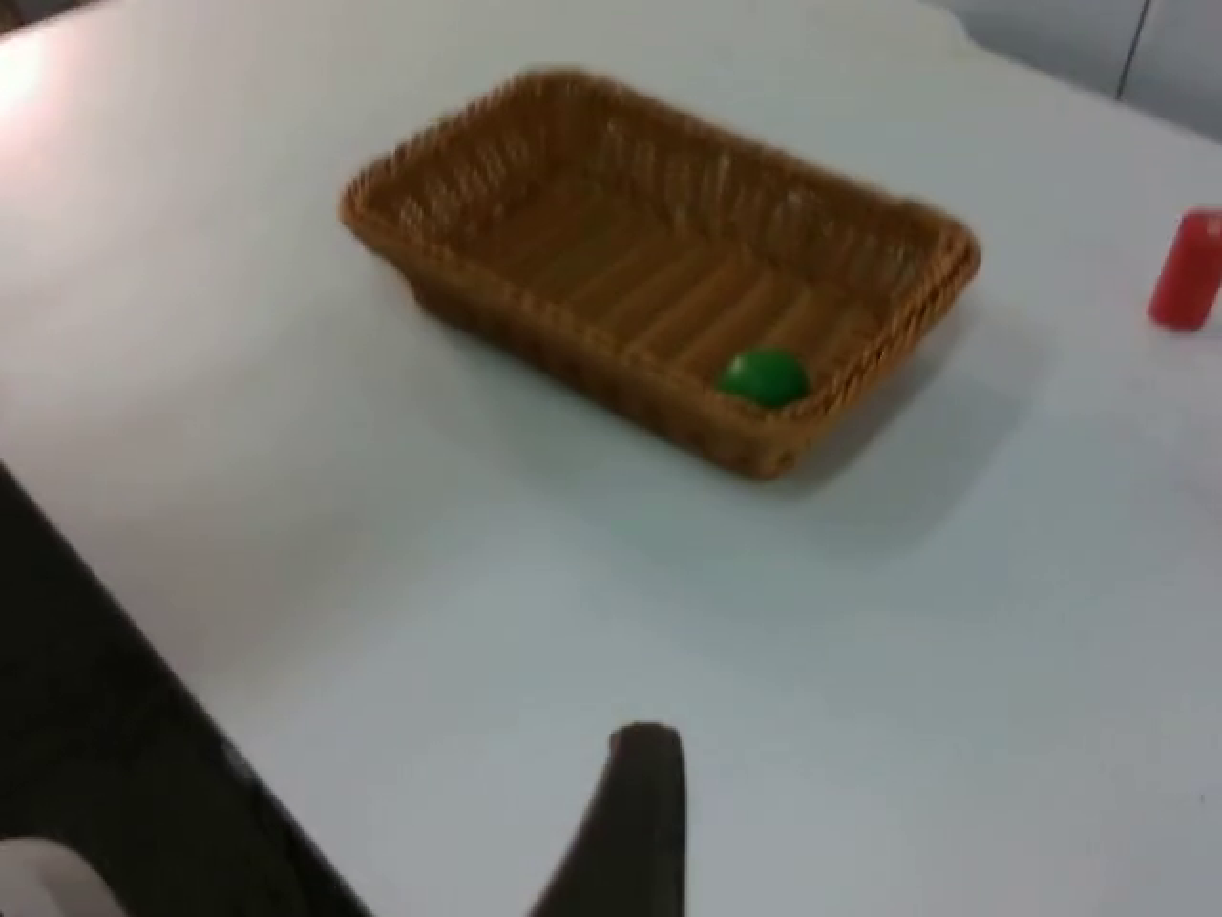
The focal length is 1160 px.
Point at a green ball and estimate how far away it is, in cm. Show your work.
Location: (766, 377)
Endpoints: (718, 379), (806, 379)
Span in pixels = 806 - 718 = 88 px
Real span ≈ 3.9 cm
Distance from the camera = focal length · real span / span in pixels = 1160 · 3.9 / 88 = 51.4 cm
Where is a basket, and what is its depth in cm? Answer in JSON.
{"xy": [625, 243], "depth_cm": 66.0}
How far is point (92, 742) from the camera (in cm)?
129.6
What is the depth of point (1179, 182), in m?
0.702
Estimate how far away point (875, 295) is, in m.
0.611
